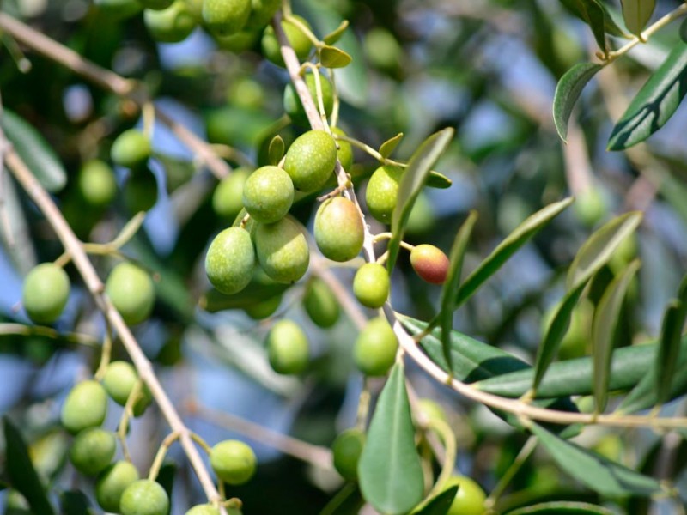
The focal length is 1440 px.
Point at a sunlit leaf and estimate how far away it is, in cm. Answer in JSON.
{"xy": [609, 330], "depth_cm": 42.8}
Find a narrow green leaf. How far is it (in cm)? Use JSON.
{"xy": [453, 283], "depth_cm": 43.4}
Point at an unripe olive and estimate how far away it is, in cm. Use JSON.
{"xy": [282, 250], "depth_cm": 45.3}
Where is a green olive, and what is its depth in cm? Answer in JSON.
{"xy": [230, 260], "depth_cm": 45.7}
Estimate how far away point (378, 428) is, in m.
0.444
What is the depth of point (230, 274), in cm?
46.0
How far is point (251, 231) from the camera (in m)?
0.474
